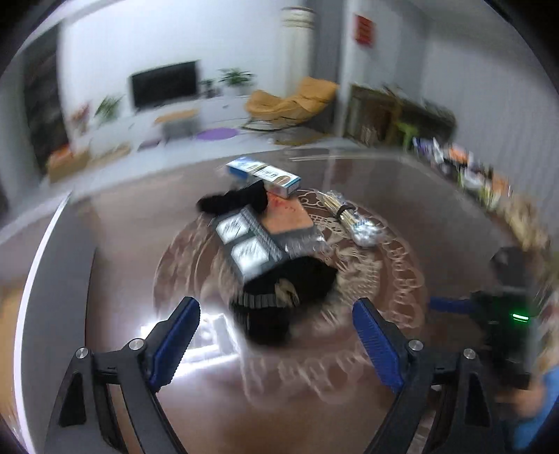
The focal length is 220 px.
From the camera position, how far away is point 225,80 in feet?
6.934

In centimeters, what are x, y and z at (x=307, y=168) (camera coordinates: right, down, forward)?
(7.6, -16.1, 45.2)

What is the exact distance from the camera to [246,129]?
2.255 metres

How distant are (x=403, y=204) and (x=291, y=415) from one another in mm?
411

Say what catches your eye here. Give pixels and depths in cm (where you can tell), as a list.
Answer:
- orange-red flat pack (290, 215): 31.1 cm
- blue-white box (265, 175)

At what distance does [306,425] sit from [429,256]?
0.297 m

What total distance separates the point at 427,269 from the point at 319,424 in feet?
0.832

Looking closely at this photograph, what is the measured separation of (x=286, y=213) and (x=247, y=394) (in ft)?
0.792

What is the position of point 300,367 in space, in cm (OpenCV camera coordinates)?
(2.5, 11.5, 17.3)

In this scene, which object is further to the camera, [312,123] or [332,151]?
[312,123]

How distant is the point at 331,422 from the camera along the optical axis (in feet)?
0.434

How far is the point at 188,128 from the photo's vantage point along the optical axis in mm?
2198

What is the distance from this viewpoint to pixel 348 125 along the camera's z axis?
214.8cm

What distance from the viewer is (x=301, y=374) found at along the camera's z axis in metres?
0.168

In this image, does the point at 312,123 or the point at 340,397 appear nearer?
the point at 340,397

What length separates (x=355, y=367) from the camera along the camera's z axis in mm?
170

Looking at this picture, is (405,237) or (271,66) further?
(271,66)

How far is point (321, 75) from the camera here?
2.015 m
